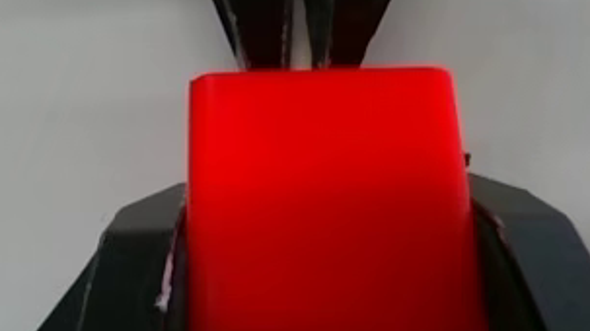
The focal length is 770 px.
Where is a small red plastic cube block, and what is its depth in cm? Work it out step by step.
Position in the image: (331, 257)
Edge pixels: (187, 221), (469, 214)
Span in pixels = √((469 − 187)² + (221 − 214)²) = 282 px
True span ≈ 2.8 cm
Depth = focal length × true span / span in pixels = 770 × 2.8 / 282 = 7.6 cm
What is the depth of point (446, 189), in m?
0.08
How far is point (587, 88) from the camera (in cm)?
11.1
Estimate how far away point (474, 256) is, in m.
0.07
